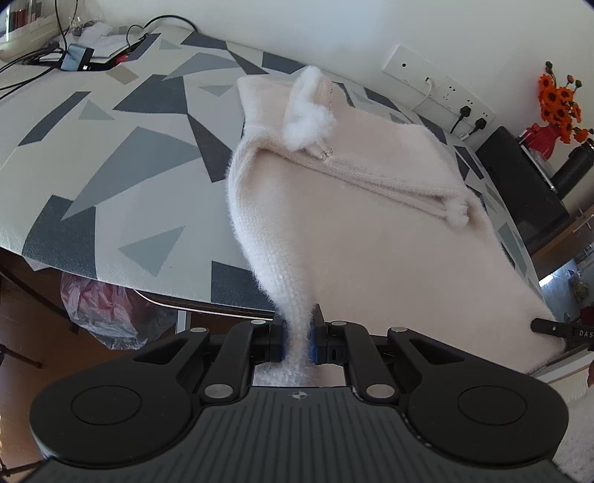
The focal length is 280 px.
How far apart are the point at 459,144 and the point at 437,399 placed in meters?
0.882

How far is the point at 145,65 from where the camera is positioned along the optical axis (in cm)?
36.5

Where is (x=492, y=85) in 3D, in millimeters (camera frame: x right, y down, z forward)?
(593, -486, 578)

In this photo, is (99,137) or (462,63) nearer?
(99,137)

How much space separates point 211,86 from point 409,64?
0.521m

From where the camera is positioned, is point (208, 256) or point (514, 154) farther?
point (514, 154)

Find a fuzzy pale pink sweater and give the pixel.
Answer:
(371, 222)

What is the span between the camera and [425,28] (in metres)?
0.477

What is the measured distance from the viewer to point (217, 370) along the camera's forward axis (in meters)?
0.069

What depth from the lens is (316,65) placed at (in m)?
0.586

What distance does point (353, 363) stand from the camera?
0.074 meters

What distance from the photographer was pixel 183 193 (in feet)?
0.819

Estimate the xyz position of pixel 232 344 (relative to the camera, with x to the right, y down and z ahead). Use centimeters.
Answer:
(-2.2, 3.3, 8.5)

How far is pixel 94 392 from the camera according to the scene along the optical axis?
0.157 feet

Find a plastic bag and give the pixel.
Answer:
[104,308]

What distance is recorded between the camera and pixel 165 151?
0.269 m

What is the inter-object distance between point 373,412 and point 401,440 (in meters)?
0.011

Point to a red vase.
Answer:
(542, 140)

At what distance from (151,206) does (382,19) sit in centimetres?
65.5

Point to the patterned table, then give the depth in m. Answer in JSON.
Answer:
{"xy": [111, 148], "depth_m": 0.243}

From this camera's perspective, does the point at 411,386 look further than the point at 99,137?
No
